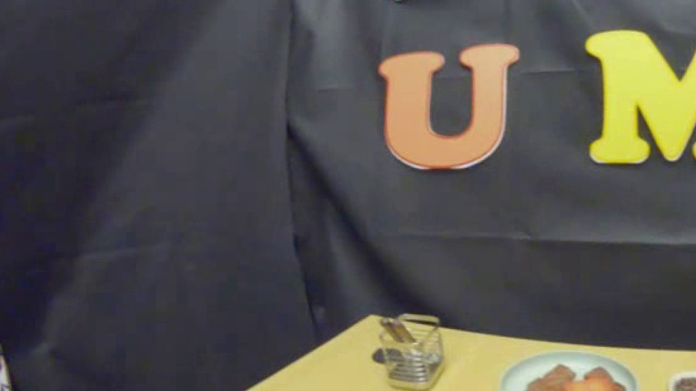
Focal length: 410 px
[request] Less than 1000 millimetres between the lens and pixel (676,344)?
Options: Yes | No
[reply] Yes
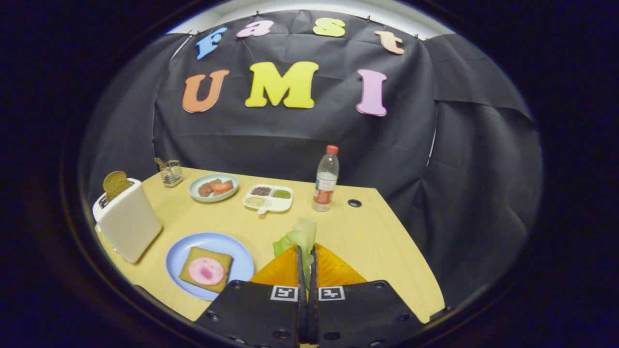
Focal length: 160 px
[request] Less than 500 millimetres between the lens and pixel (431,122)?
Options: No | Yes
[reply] No
